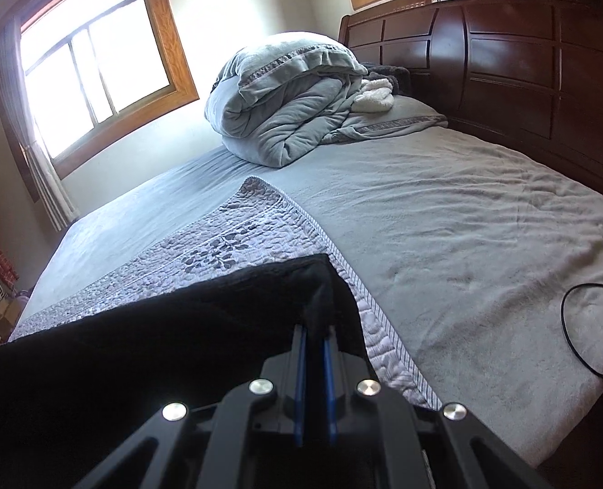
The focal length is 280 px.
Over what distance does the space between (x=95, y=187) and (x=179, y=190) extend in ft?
4.354

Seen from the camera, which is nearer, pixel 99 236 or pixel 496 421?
pixel 496 421

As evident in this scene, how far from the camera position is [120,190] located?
1.827 meters

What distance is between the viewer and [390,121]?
2.742 ft

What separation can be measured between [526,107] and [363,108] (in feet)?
1.785

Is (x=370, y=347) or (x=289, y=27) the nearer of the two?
(x=370, y=347)

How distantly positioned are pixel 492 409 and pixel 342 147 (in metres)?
0.799

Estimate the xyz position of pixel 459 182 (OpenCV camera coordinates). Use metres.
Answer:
(0.330, -0.137, 0.514)

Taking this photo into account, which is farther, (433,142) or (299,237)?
(433,142)

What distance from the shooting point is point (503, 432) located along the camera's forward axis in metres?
0.165

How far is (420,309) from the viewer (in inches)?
12.05

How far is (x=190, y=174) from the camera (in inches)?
47.41

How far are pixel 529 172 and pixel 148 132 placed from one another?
219.0 cm

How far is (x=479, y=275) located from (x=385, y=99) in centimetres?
74.4

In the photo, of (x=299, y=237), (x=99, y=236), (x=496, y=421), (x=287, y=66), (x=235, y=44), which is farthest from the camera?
(x=235, y=44)

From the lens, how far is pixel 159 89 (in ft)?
5.552

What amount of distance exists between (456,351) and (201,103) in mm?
2118

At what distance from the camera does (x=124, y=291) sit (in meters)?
0.573

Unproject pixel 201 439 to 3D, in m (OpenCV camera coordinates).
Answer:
(-0.028, 0.051, 0.058)

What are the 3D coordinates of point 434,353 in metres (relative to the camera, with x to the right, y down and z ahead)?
(0.142, 0.116, 0.258)

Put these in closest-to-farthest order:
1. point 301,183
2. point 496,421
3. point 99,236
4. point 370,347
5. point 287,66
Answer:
point 496,421 → point 370,347 → point 301,183 → point 287,66 → point 99,236

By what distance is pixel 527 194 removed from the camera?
42.4cm

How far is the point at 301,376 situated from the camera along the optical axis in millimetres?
78
